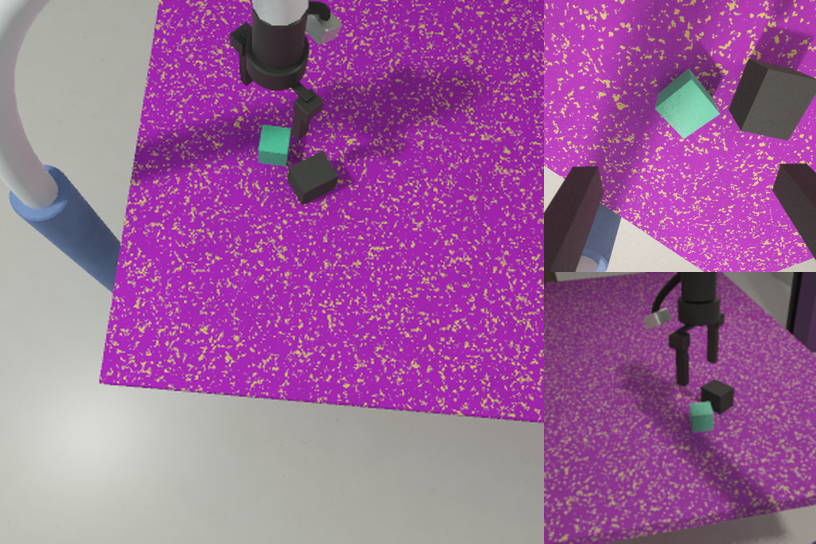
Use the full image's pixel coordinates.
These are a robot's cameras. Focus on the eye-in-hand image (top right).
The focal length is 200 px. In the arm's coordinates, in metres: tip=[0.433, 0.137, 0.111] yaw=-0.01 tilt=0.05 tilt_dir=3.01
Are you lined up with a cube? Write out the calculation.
Cube: pixel (686, 104)
Going straight down, the gripper lands at: (682, 109)
Offset right in the picture: about 0.003 m
Offset up in the picture: about 0.005 m
Picture right, in the arm's axes = (cos(yaw), sin(yaw)) = (cos(-0.01), sin(-0.01)) = (1.000, -0.010)
Picture up, in the arm's axes = (-sin(yaw), cos(yaw)) = (0.010, 1.000)
Move = offset right * picture right + offset up * picture up = 0.003 * (1.000, -0.010) + 0.005 * (0.010, 1.000) = (0.003, 0.005) m
New position = tip + move = (0.433, 0.137) + (0.003, 0.005) = (0.436, 0.142) m
Length of the move = sqrt(0.003^2 + 0.005^2) = 0.006 m
Lined up (within 0.02 m)? 0.006 < 0.02, so yes
